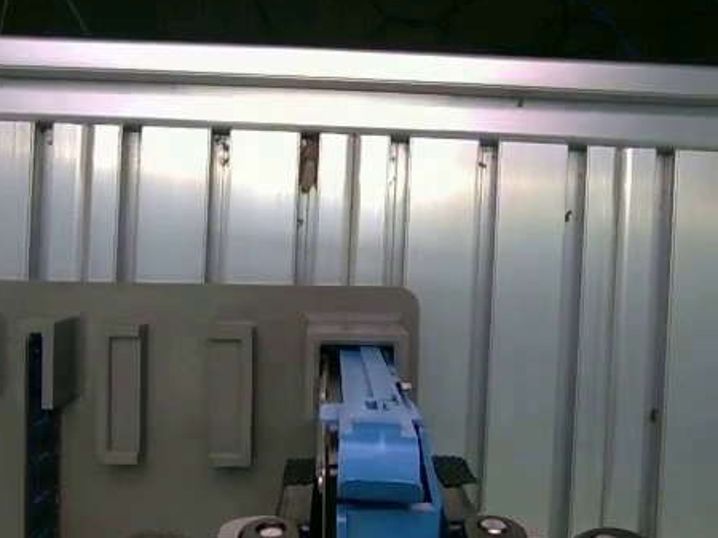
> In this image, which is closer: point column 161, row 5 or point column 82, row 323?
point column 82, row 323
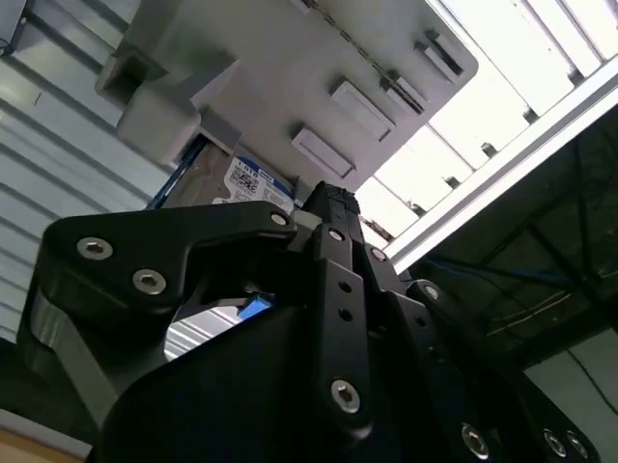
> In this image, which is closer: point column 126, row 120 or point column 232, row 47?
point column 126, row 120
